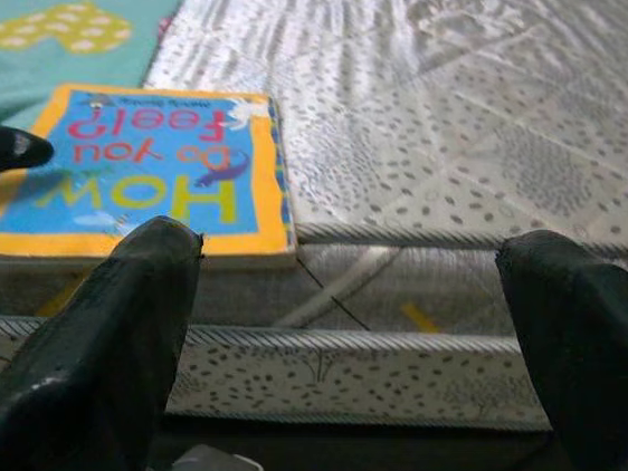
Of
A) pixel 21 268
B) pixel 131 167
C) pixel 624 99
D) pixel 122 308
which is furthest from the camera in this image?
pixel 624 99

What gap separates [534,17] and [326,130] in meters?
0.395

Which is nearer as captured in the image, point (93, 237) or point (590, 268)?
point (590, 268)

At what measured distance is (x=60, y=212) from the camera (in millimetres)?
251

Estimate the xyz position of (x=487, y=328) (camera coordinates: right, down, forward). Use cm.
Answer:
(11.2, 6.0, 29.4)

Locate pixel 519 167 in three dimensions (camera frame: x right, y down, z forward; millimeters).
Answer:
(153, -51, 338)

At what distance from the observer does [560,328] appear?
77mm

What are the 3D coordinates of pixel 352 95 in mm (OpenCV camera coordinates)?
(34, -123, 396)

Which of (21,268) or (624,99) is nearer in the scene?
(21,268)

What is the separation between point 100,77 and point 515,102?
36.7 centimetres

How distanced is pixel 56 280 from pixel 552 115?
0.408 metres

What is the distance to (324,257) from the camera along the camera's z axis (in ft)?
0.909

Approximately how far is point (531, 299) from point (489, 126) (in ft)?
1.061

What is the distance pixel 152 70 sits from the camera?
0.405m

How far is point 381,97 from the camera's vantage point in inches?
15.66

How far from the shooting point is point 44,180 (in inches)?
10.59

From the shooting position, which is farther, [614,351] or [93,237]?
[93,237]

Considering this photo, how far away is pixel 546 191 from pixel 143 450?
1.052ft

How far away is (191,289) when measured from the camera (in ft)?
0.314

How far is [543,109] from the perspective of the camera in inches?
15.84

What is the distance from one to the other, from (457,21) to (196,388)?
0.493 m

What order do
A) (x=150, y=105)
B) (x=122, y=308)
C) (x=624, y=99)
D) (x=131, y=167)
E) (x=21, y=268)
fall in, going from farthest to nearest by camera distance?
(x=624, y=99) → (x=150, y=105) → (x=131, y=167) → (x=21, y=268) → (x=122, y=308)

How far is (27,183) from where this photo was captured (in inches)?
10.37
